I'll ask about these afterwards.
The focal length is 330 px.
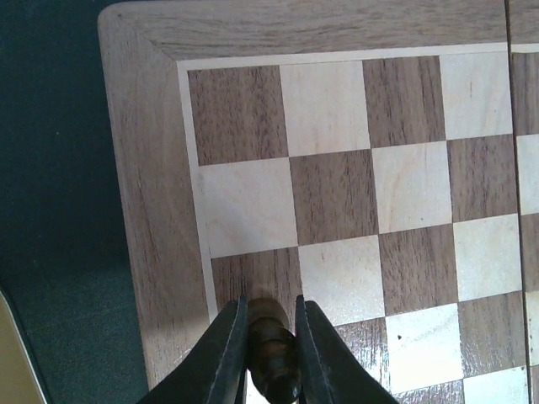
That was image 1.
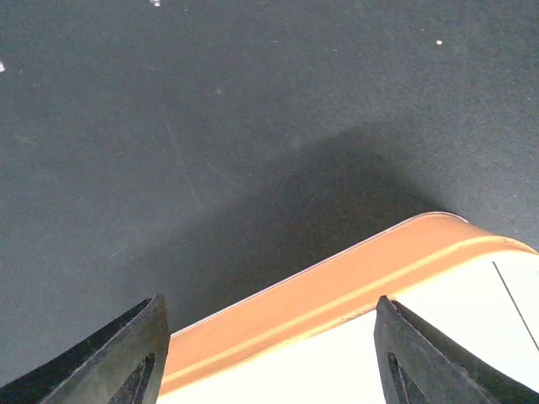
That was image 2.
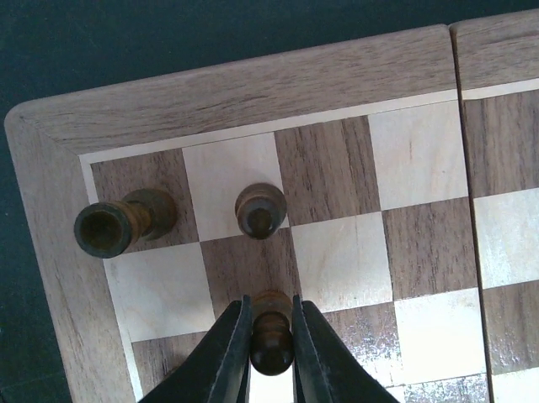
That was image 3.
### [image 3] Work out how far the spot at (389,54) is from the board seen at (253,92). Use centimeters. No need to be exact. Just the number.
4

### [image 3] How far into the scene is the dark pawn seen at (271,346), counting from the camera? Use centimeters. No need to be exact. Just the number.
8

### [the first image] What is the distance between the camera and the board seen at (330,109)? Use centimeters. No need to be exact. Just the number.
11

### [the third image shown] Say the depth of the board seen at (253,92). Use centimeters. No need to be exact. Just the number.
10

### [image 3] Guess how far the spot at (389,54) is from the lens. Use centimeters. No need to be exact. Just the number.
10

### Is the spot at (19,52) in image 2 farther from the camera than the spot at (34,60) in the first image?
yes

